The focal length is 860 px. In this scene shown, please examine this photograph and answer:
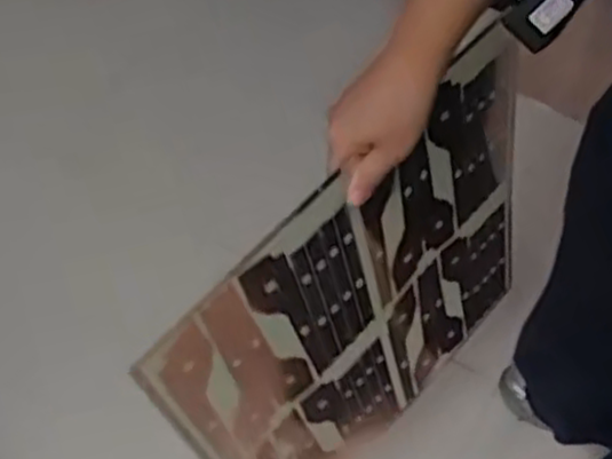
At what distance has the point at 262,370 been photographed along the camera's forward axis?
68.0 cm

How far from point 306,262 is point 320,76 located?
1522 millimetres

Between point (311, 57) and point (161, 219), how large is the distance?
69.5 centimetres

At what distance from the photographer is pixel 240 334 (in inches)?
24.84

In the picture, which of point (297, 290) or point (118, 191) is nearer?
point (297, 290)

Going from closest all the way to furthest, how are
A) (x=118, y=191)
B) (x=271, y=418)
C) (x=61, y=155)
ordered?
(x=271, y=418), (x=61, y=155), (x=118, y=191)

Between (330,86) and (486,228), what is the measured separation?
1298 millimetres

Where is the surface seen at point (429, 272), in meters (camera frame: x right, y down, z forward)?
(0.122, 0.043, 0.844)

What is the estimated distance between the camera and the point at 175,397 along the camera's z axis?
0.608 metres

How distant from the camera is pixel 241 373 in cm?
66.2

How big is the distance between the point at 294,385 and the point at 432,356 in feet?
0.920

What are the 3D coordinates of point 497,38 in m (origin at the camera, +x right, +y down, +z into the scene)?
(0.148, -0.148, 0.670)

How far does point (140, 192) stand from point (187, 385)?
1.786m

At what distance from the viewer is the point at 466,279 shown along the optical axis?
91.5cm

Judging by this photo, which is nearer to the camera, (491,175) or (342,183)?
(342,183)

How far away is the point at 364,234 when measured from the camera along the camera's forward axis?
68.6 centimetres

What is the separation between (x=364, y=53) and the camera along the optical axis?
6.748 feet

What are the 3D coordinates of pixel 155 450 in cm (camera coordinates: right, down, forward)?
(-20.3, 29.7, 115.5)

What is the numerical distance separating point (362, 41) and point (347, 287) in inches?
55.63

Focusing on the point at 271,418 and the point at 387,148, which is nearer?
the point at 387,148

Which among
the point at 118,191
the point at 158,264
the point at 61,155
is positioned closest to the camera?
the point at 61,155

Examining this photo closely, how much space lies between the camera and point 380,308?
0.787 metres

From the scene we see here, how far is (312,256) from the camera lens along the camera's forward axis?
2.126 ft
